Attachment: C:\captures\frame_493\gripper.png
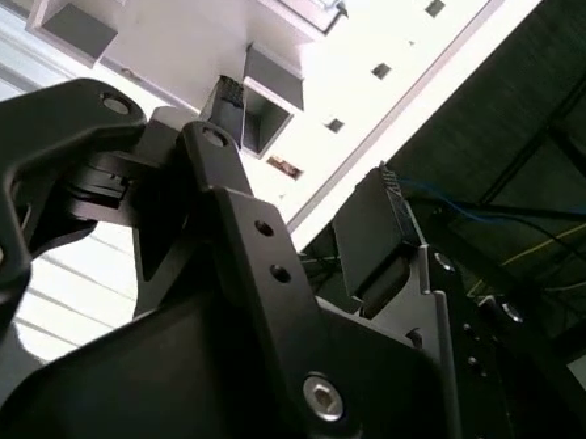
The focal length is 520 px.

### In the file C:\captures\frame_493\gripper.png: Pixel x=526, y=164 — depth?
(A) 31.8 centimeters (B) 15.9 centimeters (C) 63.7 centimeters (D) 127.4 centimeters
D

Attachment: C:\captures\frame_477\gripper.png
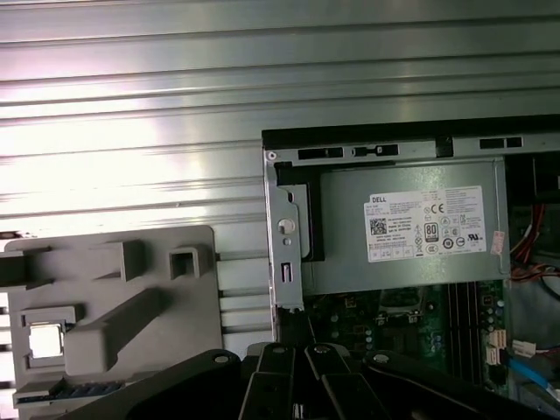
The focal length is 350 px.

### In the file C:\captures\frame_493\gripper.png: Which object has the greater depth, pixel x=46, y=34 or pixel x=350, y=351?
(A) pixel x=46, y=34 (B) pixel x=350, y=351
A

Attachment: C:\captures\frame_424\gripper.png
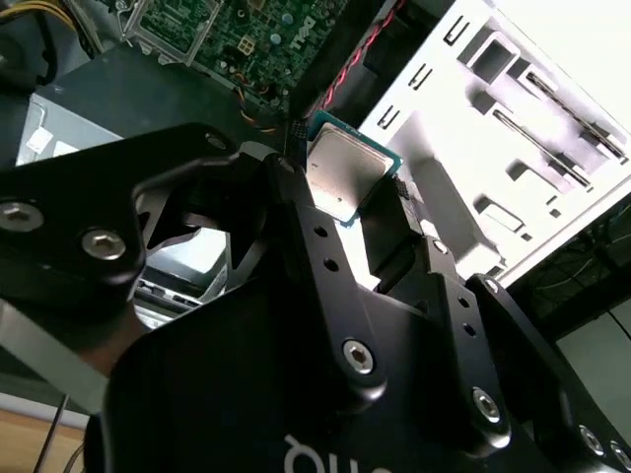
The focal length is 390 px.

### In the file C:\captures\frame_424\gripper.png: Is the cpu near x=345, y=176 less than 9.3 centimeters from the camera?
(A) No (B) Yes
A

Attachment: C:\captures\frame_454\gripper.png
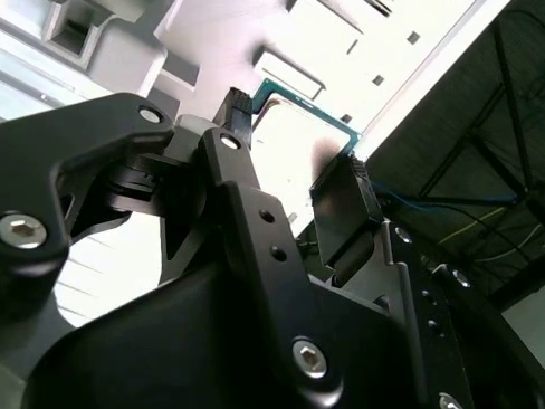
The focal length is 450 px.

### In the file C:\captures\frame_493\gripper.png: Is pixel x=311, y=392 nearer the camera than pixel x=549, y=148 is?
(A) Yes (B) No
A

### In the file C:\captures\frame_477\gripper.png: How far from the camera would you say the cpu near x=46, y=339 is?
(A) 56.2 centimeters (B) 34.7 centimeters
B

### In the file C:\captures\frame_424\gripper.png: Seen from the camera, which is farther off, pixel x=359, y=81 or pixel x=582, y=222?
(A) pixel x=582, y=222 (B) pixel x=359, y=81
A

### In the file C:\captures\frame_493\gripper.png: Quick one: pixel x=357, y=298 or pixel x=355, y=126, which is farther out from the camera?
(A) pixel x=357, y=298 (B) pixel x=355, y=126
B

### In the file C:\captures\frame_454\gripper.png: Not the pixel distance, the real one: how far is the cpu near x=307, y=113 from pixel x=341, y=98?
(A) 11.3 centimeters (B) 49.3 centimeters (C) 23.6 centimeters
C

